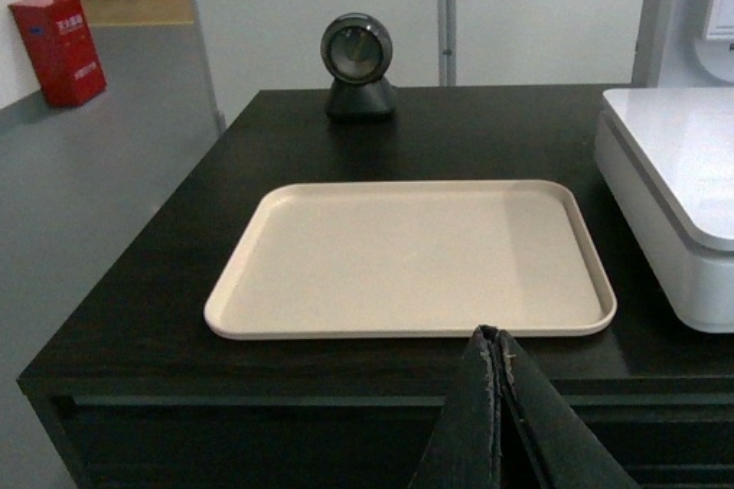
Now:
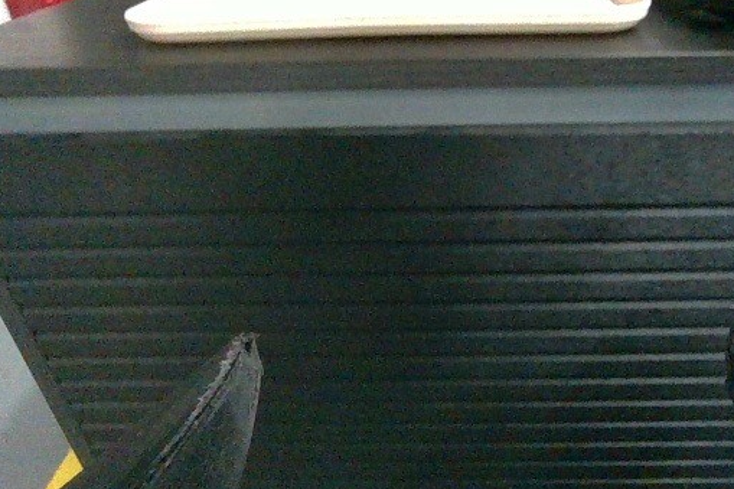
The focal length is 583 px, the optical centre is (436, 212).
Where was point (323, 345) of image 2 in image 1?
out of view
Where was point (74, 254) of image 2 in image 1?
[163, 488]
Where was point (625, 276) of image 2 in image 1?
out of view
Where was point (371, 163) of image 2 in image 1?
[399, 441]
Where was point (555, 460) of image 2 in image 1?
out of view
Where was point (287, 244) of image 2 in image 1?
[332, 487]
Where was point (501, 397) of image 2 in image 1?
out of view
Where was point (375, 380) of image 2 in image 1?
out of view
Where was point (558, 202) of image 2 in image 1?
hidden
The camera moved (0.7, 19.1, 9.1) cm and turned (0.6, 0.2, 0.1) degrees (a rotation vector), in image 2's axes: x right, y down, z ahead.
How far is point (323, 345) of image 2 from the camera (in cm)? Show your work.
Match in image 1: out of view, so can't triangulate
Estimated depth ≈ 37.3 cm
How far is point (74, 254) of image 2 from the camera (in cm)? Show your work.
Match in image 1: (163, 488)
Lens distortion: small
Corrected for the turn = (163, 488) rotated by (-0.6, -0.2, -0.1) degrees = (160, 496)
Disparity in y = 496 − 254 = 242 px
Pixels from centre = 496 − 212 = 284 px
Depth = (focal length × move down − pixels from centre × move ahead) ÷ disparity = (583 × 19.1 − 284 × 9.1) ÷ 242 = (11135.3 − 2584.4) ÷ 242 = 8550.9 ÷ 242 = 35.3 cm
